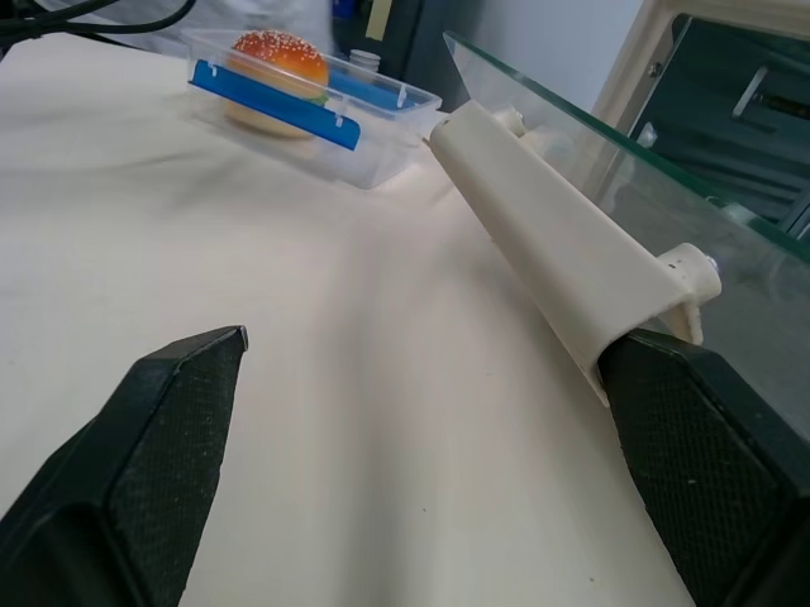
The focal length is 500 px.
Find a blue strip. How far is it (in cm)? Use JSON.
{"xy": [294, 110], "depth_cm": 36.3}
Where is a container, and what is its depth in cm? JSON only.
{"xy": [367, 123], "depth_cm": 37.0}
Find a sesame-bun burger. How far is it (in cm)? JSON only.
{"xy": [280, 49], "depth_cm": 39.1}
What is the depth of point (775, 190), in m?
0.316
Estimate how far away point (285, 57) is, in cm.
39.0
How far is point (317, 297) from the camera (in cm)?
26.4
